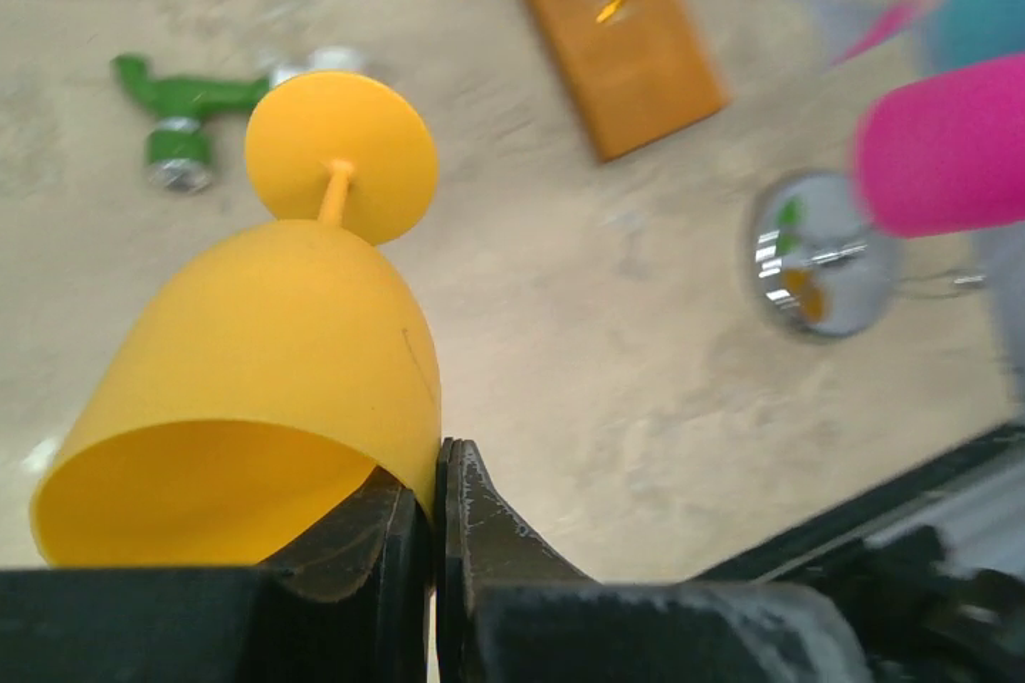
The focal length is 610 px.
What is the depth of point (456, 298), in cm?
44.3
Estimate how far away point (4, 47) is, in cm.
37.8
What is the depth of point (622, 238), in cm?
48.1
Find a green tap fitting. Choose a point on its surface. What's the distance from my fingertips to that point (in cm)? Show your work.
Where the fingertips would meet: at (439, 447), depth ≈ 14.8 cm
Green tap fitting: at (184, 100), depth ≈ 37.8 cm
Forward = object depth − fingertip depth = 37.8 − 14.8 = 23.0 cm
Right of the fingertips ≈ -17.1 cm
Down from the fingertips ≈ -17.8 cm
Distance = √(forward² + right² + down²) = √(23.0² + (-17.1)² + (-17.8)²) = 33.7 cm
